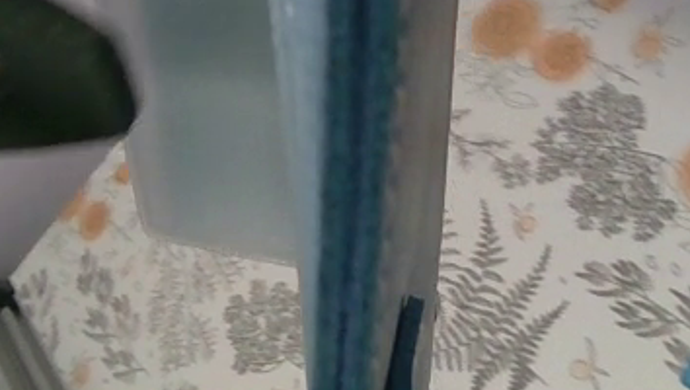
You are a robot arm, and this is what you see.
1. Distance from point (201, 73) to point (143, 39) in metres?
About 0.013 metres.
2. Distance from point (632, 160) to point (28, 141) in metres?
About 0.313 metres.
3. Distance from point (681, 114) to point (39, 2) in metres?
About 0.336 metres.
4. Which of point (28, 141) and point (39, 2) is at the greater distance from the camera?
Point (28, 141).
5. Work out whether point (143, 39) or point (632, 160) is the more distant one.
Point (632, 160).
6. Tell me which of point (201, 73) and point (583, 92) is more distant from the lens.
Point (583, 92).
